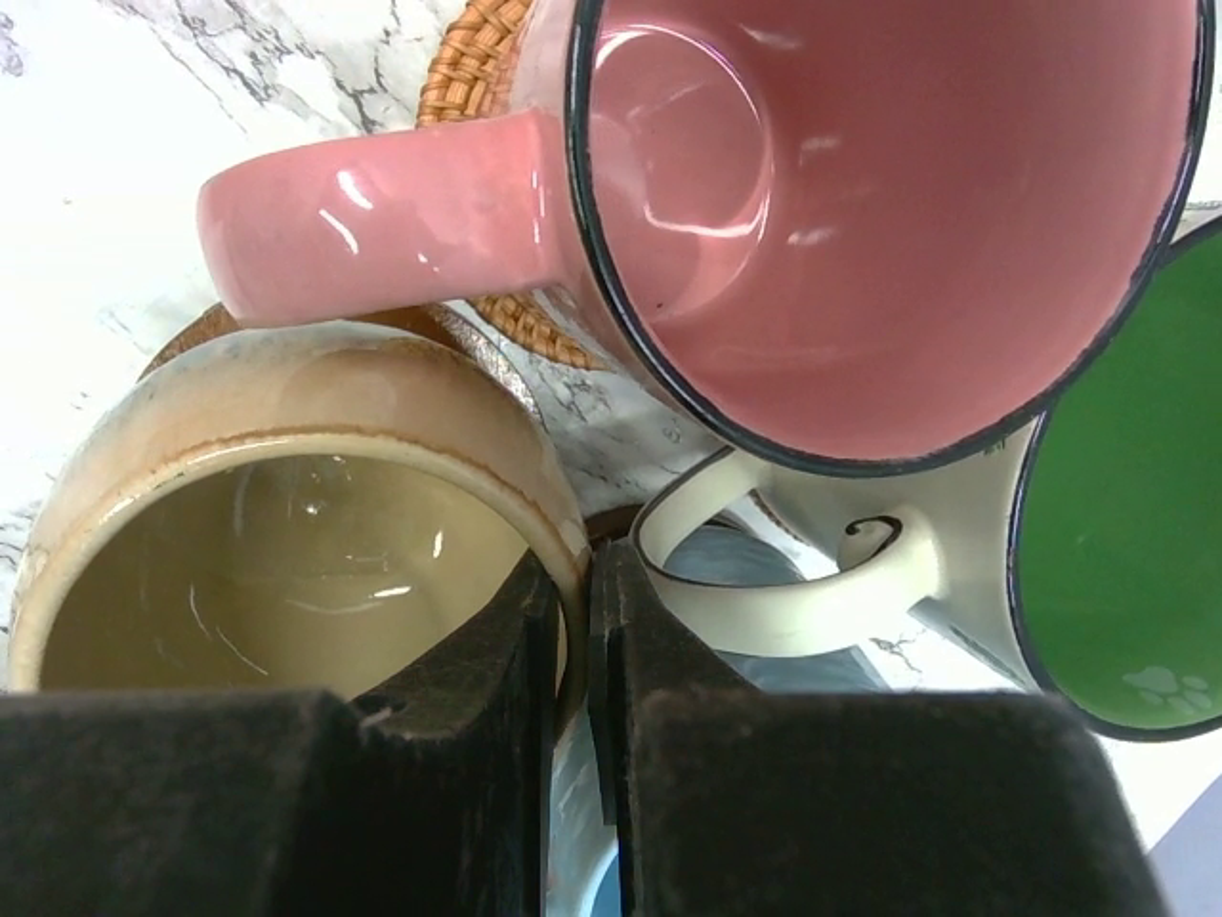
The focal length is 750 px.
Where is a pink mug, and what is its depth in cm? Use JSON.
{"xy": [701, 142], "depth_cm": 19.9}
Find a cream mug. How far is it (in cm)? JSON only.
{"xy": [302, 501], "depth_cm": 16.4}
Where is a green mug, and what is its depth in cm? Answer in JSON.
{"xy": [1058, 553], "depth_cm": 20.3}
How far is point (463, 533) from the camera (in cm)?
16.9
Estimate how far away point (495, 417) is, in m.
0.126
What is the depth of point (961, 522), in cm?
13.3
